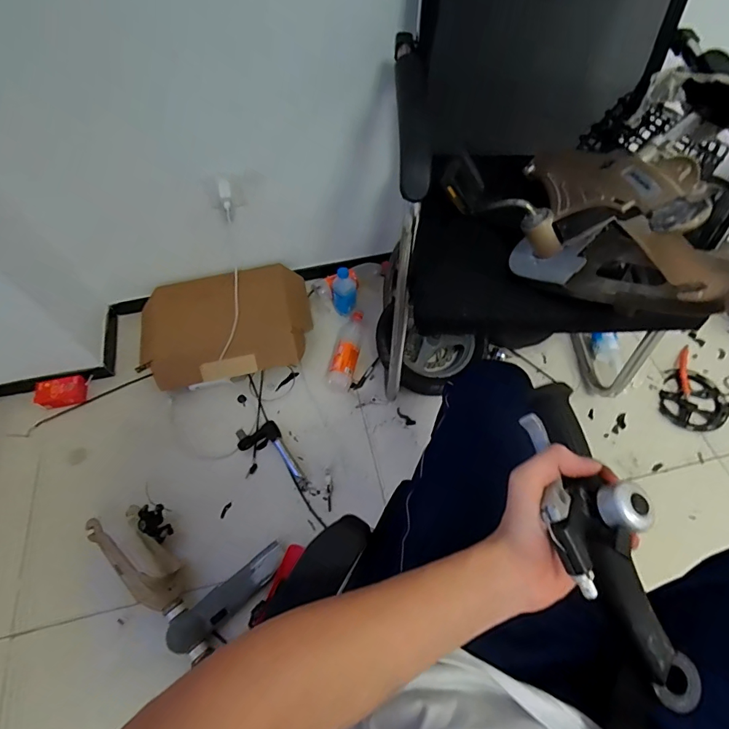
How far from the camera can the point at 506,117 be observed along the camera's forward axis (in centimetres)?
94.0

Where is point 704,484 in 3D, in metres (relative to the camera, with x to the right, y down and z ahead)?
(0.784, 0.276, 0.988)

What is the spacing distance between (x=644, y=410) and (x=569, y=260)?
63.9cm

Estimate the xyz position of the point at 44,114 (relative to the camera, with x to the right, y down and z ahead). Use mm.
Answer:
(-437, -342, 585)

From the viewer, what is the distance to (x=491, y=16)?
0.779 m

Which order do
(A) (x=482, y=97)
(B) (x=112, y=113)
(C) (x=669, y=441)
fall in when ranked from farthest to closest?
(C) (x=669, y=441) → (A) (x=482, y=97) → (B) (x=112, y=113)

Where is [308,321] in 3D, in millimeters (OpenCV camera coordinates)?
(-156, -121, 1200)

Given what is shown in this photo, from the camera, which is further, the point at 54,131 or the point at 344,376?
the point at 344,376

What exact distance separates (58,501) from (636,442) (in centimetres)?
136.8

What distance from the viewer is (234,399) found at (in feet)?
3.607

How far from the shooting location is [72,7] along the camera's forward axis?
0.523m

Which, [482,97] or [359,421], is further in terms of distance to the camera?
[359,421]

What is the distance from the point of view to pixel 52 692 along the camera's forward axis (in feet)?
2.758

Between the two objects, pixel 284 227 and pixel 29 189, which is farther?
pixel 284 227

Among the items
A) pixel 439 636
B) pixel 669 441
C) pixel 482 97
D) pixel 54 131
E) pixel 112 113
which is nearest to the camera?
pixel 439 636

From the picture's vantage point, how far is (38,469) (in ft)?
3.352

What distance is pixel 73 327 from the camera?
1.088 m

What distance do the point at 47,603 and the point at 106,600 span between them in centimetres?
12.1

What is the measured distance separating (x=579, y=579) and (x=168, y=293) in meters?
1.178

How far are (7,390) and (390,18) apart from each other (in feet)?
4.100

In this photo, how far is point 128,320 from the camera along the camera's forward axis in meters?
1.261

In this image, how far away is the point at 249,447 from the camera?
3.404ft

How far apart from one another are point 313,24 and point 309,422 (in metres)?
0.857
